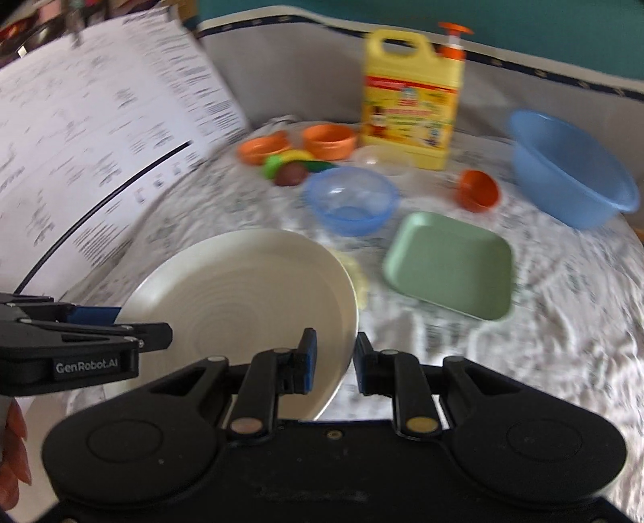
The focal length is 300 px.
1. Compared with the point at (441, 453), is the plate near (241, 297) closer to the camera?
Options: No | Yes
No
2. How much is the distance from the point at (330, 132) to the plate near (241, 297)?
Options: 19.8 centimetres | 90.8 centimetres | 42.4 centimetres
42.4 centimetres
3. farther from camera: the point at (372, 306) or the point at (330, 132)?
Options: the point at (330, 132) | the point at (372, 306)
the point at (330, 132)
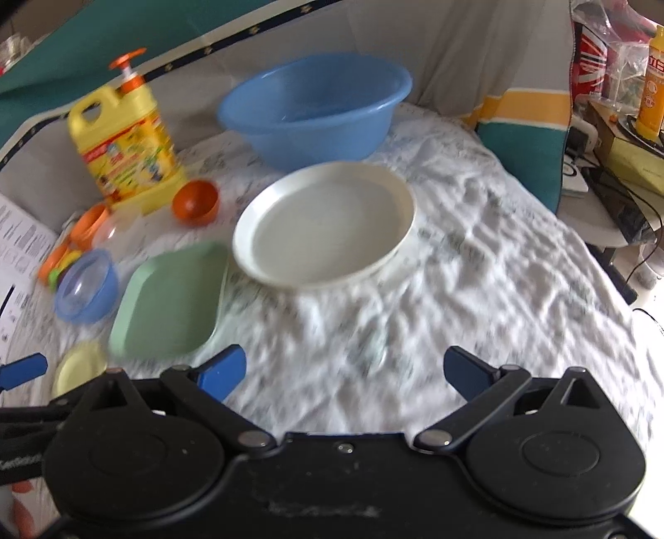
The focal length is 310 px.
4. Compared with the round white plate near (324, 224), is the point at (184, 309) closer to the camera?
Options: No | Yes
Yes
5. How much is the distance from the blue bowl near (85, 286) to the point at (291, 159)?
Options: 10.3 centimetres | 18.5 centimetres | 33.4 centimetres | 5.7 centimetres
33.4 centimetres
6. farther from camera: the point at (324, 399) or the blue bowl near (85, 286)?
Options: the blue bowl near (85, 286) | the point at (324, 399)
the blue bowl near (85, 286)
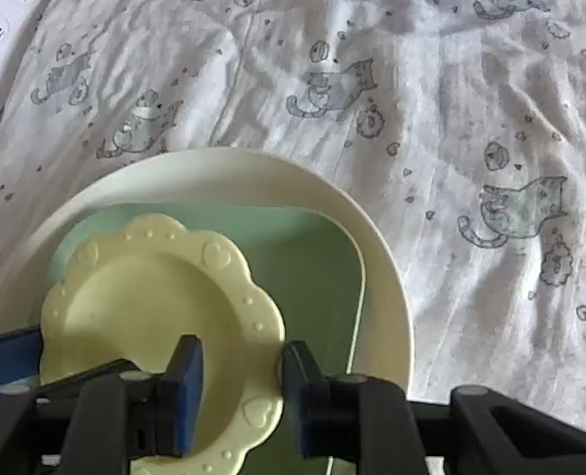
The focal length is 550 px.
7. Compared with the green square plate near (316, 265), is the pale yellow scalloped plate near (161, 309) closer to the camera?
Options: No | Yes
Yes
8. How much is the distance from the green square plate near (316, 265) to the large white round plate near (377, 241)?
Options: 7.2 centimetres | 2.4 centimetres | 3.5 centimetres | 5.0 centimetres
2.4 centimetres
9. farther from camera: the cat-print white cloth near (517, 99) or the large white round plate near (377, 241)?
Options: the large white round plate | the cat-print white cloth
the cat-print white cloth
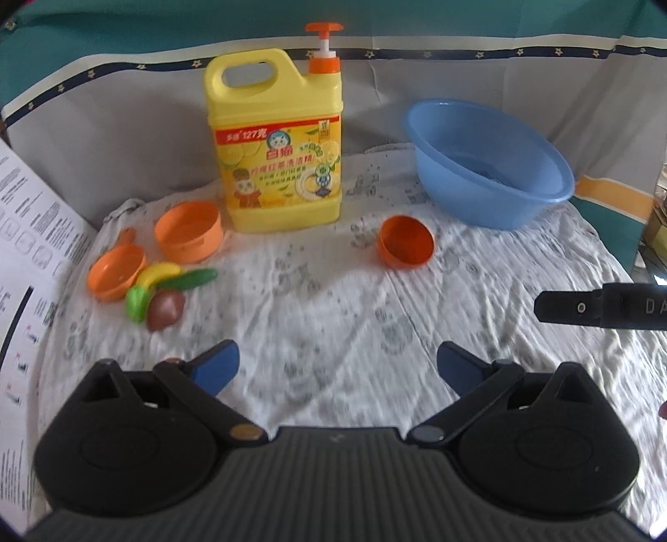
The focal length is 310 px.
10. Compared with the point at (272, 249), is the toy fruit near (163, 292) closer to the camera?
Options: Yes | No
Yes
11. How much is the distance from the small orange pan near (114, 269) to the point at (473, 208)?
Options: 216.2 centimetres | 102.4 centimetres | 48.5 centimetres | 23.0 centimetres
48.5 centimetres
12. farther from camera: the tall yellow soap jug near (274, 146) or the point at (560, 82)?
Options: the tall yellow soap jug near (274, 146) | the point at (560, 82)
the point at (560, 82)
